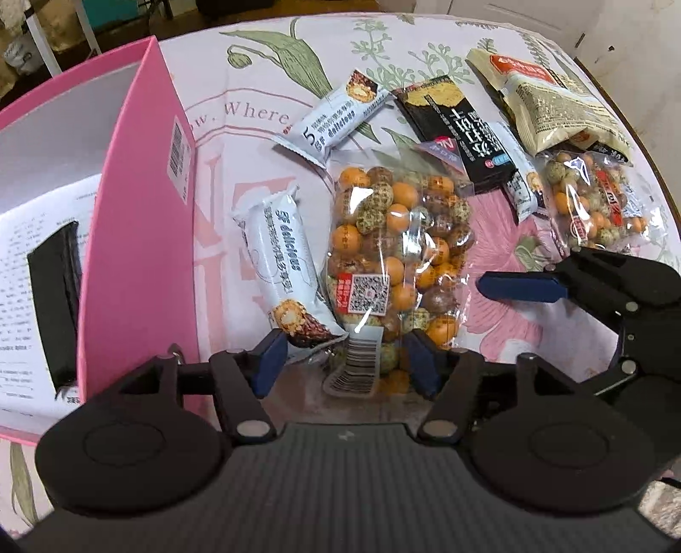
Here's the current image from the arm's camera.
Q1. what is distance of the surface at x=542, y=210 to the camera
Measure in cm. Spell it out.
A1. twenty-two centimetres

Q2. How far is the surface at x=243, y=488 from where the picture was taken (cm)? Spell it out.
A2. four centimetres

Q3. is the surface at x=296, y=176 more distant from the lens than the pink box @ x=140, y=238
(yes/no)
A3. yes

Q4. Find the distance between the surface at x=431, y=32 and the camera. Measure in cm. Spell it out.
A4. thirty-one centimetres

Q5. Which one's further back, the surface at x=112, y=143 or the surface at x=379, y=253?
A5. the surface at x=379, y=253

